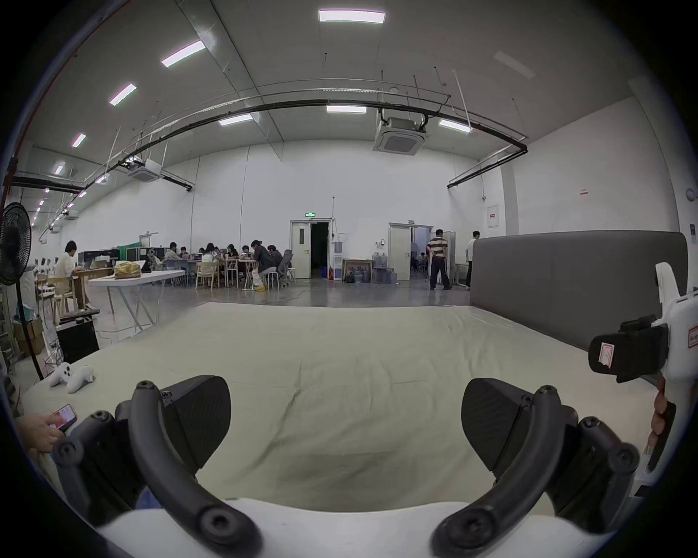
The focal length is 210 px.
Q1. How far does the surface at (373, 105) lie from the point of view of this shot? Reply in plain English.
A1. 290 cm from the camera.

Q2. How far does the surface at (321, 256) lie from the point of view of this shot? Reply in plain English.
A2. 773 cm from the camera.

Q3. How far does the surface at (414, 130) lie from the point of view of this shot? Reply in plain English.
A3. 324 cm from the camera.

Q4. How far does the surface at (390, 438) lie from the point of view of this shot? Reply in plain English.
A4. 31 cm from the camera.

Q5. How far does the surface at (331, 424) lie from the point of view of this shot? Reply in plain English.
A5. 35 cm from the camera.

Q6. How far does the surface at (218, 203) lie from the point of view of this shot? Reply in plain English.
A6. 674 cm from the camera.

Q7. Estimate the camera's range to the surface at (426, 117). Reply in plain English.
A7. Estimated at 296 cm.

